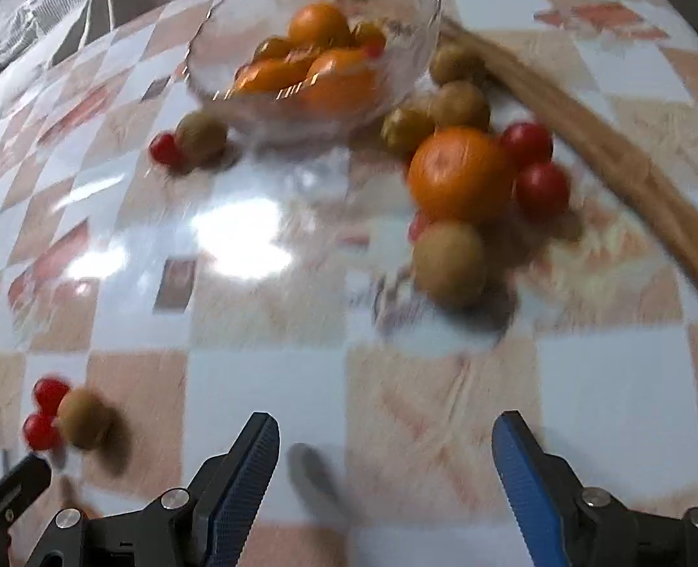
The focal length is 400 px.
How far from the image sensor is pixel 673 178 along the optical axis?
13.3 centimetres

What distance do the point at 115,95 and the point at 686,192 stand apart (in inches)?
15.16

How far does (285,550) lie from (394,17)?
261 mm

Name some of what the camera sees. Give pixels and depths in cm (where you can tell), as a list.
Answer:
- long wooden stick (683, 259): 11.3 cm
- kiwi (449, 263): 11.9 cm
- glass bowl (412, 40)

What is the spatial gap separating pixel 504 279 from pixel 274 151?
12.1cm

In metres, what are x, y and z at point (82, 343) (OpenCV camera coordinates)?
(-0.136, 0.026, 0.167)

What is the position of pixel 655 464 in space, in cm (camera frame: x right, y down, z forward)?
(10.4, 6.0, 9.5)

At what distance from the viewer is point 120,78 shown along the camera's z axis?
0.27m

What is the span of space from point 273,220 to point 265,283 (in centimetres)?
2.9

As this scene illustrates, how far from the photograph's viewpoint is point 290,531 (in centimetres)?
11.5

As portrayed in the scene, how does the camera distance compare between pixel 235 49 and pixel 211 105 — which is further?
pixel 235 49

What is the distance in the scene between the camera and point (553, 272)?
0.13m

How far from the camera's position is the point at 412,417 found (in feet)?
0.40

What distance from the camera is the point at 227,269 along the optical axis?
0.16 meters

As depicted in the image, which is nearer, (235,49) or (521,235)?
(521,235)

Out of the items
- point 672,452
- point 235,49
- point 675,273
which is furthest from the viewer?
point 235,49

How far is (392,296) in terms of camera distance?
0.14 meters

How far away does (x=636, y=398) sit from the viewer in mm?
106
